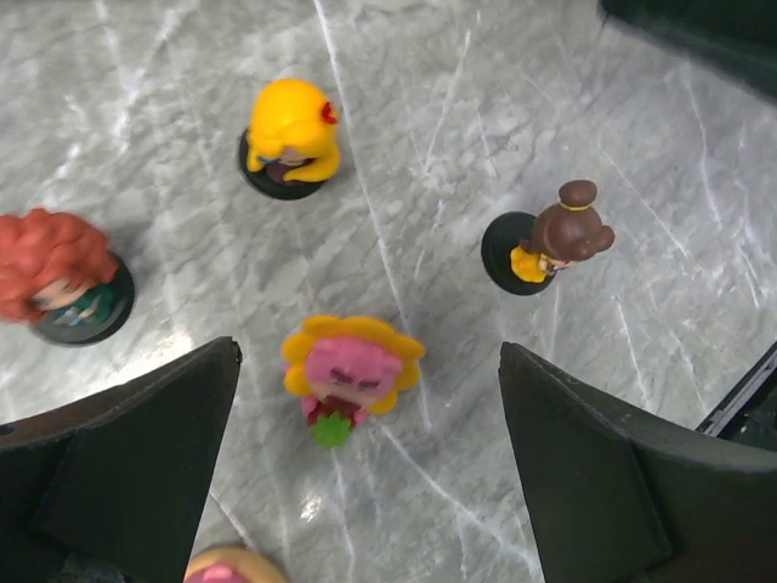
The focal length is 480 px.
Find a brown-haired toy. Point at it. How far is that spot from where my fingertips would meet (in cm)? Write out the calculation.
Where the fingertips would meet: pixel (368, 351), depth ~ 14.9 cm
Brown-haired toy: pixel (527, 248), depth ~ 23.8 cm
Forward = object depth - fingertip depth = 23.8 - 14.9 = 8.9 cm
Right of the fingertips ~ 7.6 cm
Down from the fingertips ~ -4.1 cm
Total distance = sqrt(forward**2 + right**2 + down**2) = sqrt(8.9**2 + 7.6**2 + (-4.1)**2) = 12.4 cm
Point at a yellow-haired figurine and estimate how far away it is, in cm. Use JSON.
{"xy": [289, 152], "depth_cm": 19.1}
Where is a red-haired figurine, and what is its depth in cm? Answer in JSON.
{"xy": [66, 286], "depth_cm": 17.1}
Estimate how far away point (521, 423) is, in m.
0.12
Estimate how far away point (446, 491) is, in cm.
23.7
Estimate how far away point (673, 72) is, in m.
0.30
